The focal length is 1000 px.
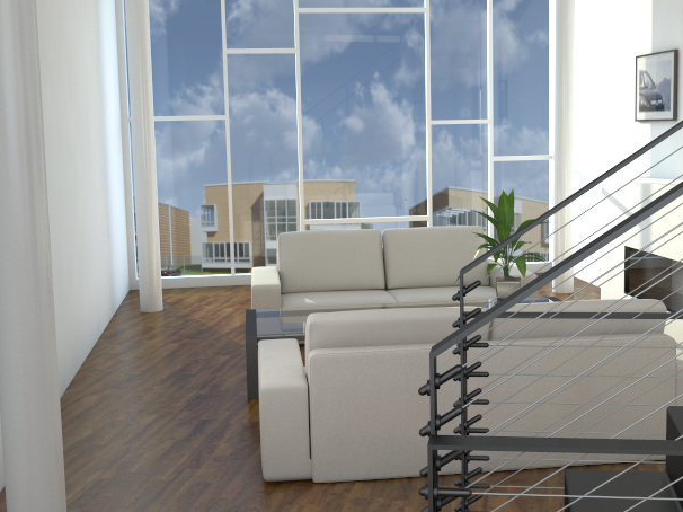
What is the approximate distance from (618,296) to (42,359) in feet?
13.9

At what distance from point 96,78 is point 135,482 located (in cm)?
340

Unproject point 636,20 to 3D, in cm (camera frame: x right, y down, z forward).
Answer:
(190, -151, 636)

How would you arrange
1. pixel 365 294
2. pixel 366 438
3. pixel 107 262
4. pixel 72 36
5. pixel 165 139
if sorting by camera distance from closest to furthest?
pixel 366 438, pixel 72 36, pixel 365 294, pixel 107 262, pixel 165 139

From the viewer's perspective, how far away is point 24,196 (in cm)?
251

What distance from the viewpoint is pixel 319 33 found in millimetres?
7609

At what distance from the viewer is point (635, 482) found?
237cm

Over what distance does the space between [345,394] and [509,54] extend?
5077 millimetres

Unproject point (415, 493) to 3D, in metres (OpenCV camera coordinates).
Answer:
(0.24, 0.77, 3.25)

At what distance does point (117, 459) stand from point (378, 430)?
1009 millimetres

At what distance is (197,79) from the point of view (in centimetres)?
755

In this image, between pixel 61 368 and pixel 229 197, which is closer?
pixel 61 368

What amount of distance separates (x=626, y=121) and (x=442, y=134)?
1.65 m

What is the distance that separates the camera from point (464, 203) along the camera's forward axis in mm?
7897

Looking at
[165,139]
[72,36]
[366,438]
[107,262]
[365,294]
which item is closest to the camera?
[366,438]

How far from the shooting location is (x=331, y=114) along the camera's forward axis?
769cm

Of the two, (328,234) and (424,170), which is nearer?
(328,234)

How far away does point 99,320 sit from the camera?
19.5 feet

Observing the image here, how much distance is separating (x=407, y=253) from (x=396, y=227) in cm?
183

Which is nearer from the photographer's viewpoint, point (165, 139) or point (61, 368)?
point (61, 368)

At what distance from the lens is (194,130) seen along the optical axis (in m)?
7.59

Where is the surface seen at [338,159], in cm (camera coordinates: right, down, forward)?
(-2, -75, 774)

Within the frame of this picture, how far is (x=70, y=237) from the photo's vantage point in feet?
16.4
